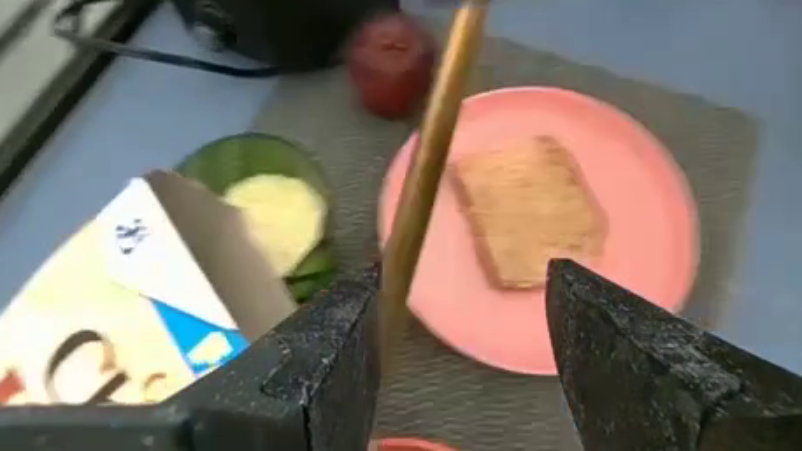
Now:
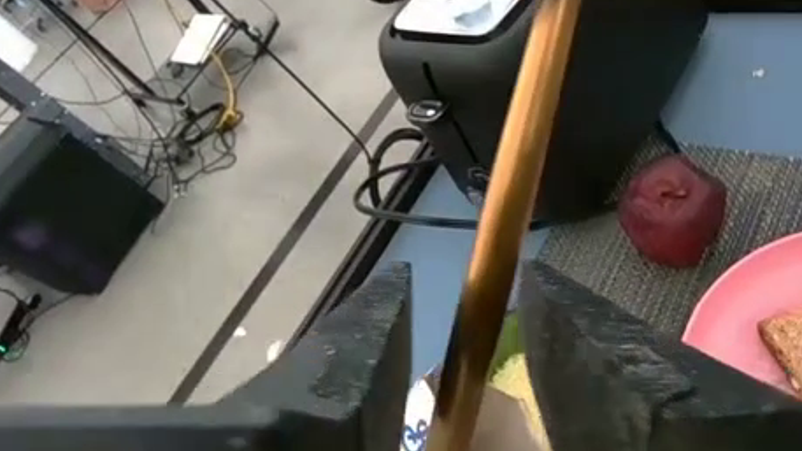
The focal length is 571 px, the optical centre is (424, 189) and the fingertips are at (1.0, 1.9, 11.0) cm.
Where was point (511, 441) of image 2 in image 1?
[237, 244]
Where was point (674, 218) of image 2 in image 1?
[394, 67]
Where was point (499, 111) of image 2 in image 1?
out of view
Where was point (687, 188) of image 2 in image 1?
[407, 42]
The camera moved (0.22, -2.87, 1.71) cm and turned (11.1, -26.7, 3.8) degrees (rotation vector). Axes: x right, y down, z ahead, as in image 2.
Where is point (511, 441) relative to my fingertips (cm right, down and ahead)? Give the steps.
In image 1: (237, 244)
Lens distortion: small
With the camera's turn undone = (237, 244) rotated by (-11.1, 26.7, -3.8) degrees = (517, 360)
Parallax in y = 360 - 441 = -81 px
Pixels from centre = 360 - 189 = 171 px
Depth = (focal length * move down - pixels from centre * move ahead) / parallax = (571 * (-2.87) - 171 * 1.71) / (-81) = (-1638.77 - 292.41) / (-81) = -1931.18 / (-81) = 23.8 cm
Right of the camera = (x - centre x) * depth / focal length = (511 - 424) * 23.8 / 571 = 3.6 cm
Down from the camera = (y - centre y) * depth / focal length = (441 - 189) * 23.8 / 571 = 10.5 cm
Offset = (right, down, depth) - fingertips = (3.6, 10.5, 23.8) - (1.0, 1.9, 11.0) = (2.6, 8.6, 12.8) cm
Between the fingers? no
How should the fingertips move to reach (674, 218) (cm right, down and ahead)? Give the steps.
In image 1: (394, 67)
Lens distortion: small
With the camera's turn undone = (394, 67) rotated by (-11.1, 26.7, -3.8) degrees = (668, 169)
Parallax in y = 169 - 218 = -49 px
Pixels from centre = 169 - 189 = -20 px
Depth = (focal length * move down - pixels from centre * move ahead) / parallax = (571 * (-2.87) - (-20) * 1.71) / (-49) = (-1638.77 - (-34.2)) / (-49) = -1604.57 / (-49) = 32.7 cm
Right of the camera = (x - centre x) * depth / focal length = (674 - 424) * 32.7 / 571 = 14.3 cm
Down from the camera = (y - centre y) * depth / focal length = (218 - 189) * 32.7 / 571 = 1.7 cm
Offset = (right, down, depth) - fingertips = (14.3, 1.7, 32.7) - (1.0, 1.9, 11.0) = (13.3, -0.2, 21.7) cm
Between the fingers? no
